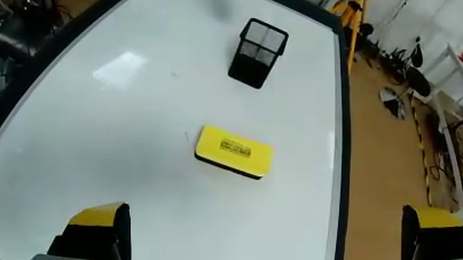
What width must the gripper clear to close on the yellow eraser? My estimate is 5.2 centimeters.
